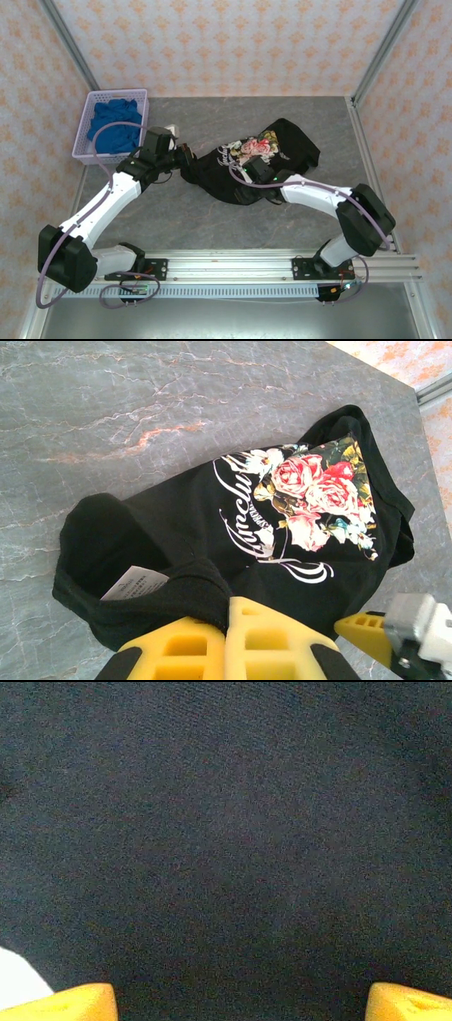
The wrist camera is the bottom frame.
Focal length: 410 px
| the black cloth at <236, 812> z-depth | 90 mm |
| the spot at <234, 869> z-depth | 92 mm |
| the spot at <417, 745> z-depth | 83 mm |
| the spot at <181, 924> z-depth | 96 mm |
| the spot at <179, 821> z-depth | 92 mm |
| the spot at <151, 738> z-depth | 90 mm |
